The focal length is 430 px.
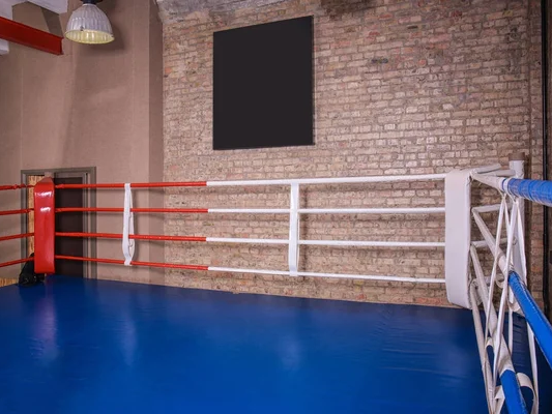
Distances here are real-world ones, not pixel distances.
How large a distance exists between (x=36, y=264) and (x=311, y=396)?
12.8 feet

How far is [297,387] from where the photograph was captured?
7.24ft

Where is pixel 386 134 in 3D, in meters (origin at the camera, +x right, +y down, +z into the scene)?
(1.03, -0.68, 4.04)

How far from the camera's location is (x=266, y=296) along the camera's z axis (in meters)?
4.22

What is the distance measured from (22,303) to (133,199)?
1550 mm

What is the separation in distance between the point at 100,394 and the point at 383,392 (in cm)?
139

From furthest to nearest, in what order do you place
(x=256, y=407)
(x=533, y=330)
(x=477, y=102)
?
(x=477, y=102) → (x=256, y=407) → (x=533, y=330)

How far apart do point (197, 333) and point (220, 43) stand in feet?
10.2

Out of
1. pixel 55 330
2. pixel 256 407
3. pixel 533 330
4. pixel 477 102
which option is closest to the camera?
pixel 533 330

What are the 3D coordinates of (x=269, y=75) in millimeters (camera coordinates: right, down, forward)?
(-64, -1346, 4418)

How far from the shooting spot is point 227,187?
4605 mm

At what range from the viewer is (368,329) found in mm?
3136

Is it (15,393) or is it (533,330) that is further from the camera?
(15,393)

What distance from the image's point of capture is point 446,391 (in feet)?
7.05

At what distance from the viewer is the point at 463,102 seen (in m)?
3.81

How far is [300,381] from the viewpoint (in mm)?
2276

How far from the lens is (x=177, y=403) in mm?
2041

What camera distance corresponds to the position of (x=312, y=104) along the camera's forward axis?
14.0 ft

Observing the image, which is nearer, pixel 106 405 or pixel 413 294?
pixel 106 405

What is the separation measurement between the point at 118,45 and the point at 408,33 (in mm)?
3190

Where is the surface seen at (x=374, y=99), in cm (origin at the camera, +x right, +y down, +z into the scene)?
(92, -101, 408)

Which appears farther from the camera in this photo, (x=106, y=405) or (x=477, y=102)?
(x=477, y=102)

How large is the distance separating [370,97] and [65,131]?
12.0ft
